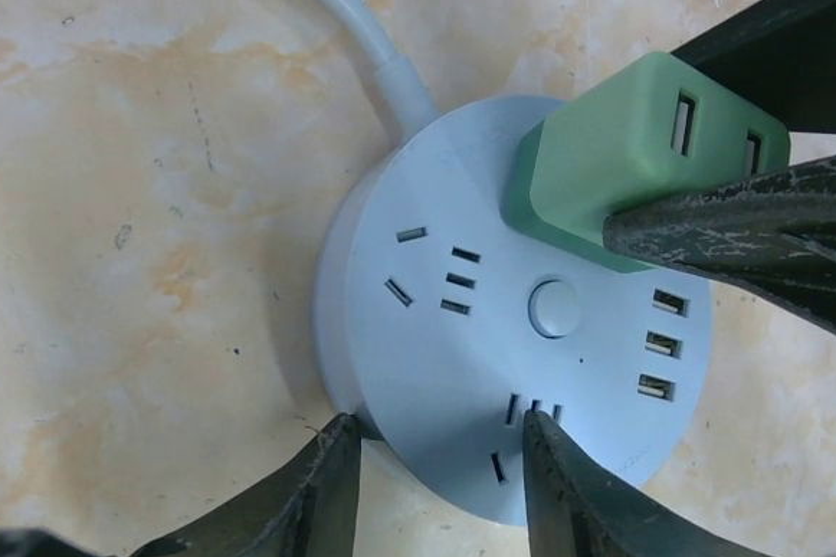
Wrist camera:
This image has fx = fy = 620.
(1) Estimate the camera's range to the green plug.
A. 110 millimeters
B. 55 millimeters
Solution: A. 110 millimeters
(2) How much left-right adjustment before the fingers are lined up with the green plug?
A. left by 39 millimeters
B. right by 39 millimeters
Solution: B. right by 39 millimeters
